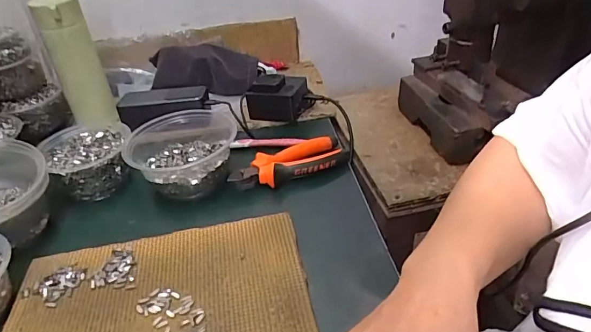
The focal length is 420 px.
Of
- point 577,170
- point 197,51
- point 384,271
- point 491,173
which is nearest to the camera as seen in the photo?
point 577,170

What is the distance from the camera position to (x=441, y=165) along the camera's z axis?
0.549m

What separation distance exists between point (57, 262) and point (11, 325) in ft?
0.227

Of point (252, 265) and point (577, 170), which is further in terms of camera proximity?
point (252, 265)

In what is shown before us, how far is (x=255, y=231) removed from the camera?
44.3 centimetres

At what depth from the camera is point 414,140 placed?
0.600 metres

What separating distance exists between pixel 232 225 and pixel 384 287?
0.555 feet

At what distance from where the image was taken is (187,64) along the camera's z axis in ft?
2.371

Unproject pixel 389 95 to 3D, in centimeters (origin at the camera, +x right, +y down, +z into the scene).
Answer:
(15.8, -11.8, 71.1)

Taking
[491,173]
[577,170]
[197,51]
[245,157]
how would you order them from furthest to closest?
[197,51] → [245,157] → [491,173] → [577,170]

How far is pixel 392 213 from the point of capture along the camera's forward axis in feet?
1.659

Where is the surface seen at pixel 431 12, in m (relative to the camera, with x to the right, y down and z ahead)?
(0.264, -0.297, 0.821)

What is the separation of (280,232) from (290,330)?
11.3 centimetres

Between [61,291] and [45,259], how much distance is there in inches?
2.28

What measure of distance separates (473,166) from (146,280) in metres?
0.321

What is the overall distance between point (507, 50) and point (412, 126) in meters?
0.165

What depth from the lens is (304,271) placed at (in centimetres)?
39.2

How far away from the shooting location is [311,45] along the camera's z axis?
2.601ft

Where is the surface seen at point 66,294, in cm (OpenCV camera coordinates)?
(-21.4, 12.0, 39.6)

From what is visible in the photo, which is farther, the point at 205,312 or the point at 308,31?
the point at 308,31

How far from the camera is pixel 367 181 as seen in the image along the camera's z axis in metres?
0.546

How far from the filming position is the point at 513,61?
522 millimetres

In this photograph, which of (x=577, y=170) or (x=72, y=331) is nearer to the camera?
(x=577, y=170)
